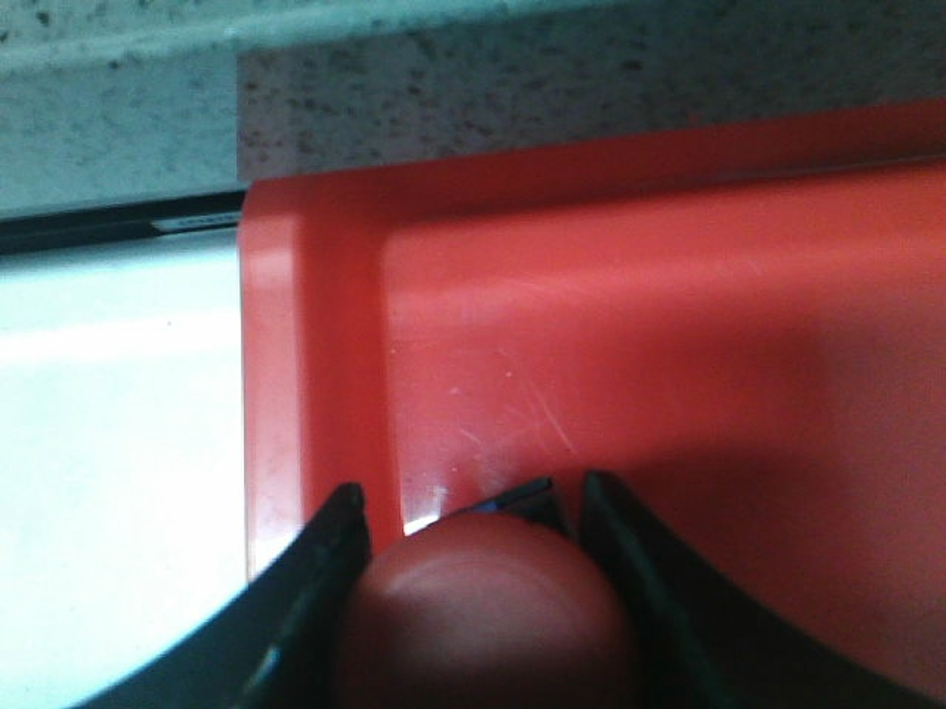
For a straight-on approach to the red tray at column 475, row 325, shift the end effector 0cm left and 1cm up.
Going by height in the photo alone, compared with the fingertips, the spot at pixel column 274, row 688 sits lower.
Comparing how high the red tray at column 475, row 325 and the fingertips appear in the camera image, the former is higher.
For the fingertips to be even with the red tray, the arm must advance 7cm.
